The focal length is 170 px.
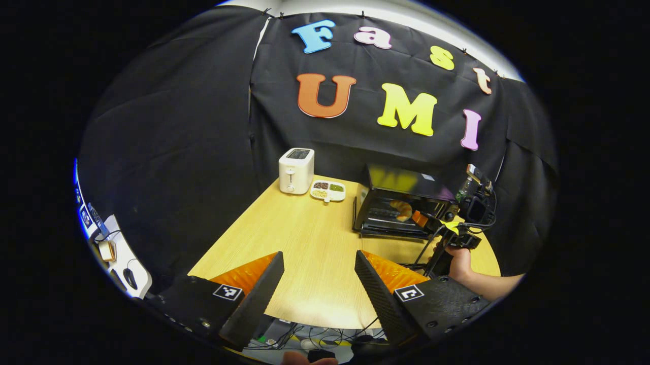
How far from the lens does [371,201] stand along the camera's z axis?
425mm

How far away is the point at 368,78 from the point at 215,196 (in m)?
1.05

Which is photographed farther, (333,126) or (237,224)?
(333,126)

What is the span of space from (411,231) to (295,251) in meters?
0.37

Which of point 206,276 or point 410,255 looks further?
point 410,255

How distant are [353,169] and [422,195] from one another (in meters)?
0.52

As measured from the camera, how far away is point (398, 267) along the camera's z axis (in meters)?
0.10

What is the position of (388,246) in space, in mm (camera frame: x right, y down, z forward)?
(196, 207, 440)

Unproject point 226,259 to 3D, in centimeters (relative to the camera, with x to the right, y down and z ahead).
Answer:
(-25.4, 21.4, 32.5)

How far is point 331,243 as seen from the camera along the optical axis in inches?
17.46

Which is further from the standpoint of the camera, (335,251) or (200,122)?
(200,122)

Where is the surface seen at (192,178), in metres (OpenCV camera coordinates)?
(-0.583, -0.043, 0.546)

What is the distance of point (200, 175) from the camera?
1.913ft

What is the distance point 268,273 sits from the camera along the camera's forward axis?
9.8 centimetres

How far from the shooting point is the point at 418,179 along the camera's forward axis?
48.5 centimetres

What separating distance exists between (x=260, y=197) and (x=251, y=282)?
555 mm

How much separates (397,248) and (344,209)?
0.834 ft

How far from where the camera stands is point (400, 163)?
816 mm

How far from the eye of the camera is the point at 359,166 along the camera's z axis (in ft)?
2.83

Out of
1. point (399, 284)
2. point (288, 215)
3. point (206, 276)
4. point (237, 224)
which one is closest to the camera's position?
point (399, 284)

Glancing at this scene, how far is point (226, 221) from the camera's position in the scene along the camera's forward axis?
0.80 metres

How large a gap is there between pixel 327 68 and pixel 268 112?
0.42m

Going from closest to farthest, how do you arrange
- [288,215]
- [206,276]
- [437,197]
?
[206,276], [437,197], [288,215]
